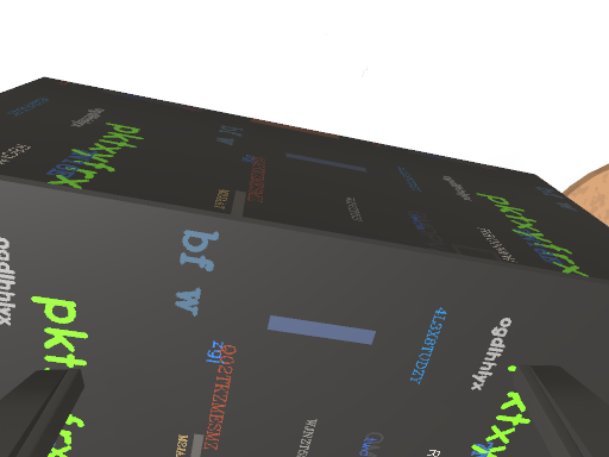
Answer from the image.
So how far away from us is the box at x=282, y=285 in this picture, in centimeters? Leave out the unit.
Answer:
11.3
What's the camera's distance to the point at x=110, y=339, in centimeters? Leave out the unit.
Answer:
11.7
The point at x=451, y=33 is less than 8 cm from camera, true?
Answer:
No
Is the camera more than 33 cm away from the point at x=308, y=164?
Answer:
No
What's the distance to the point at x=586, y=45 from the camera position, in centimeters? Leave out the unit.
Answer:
18.3
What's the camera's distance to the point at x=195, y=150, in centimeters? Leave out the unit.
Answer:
13.9
